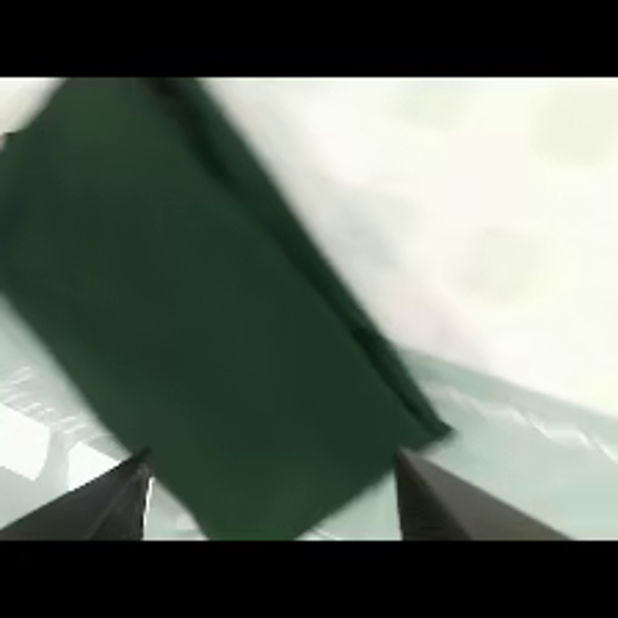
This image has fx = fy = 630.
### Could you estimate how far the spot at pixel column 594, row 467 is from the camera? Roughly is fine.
35 centimetres

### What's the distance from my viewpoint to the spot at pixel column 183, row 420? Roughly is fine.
45 centimetres

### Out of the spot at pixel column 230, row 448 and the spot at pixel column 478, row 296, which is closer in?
the spot at pixel column 478, row 296

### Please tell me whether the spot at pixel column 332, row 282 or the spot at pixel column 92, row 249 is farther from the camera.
the spot at pixel column 92, row 249

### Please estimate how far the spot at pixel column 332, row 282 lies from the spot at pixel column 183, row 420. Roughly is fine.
15 centimetres

